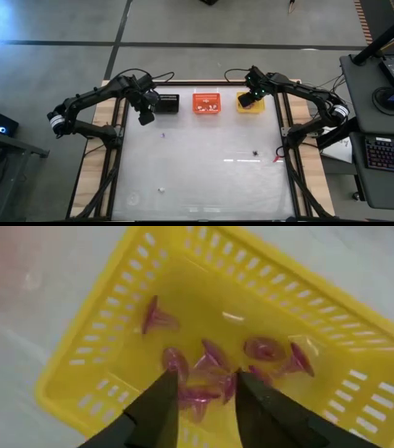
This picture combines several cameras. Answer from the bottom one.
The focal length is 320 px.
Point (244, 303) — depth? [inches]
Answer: 7.5 inches from the camera.
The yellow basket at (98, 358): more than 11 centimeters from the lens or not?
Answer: yes
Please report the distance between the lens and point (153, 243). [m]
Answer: Roughly 0.158 meters from the viewpoint.
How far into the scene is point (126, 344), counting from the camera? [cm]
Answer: About 19.3 centimeters from the camera.
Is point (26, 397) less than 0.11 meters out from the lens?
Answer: no
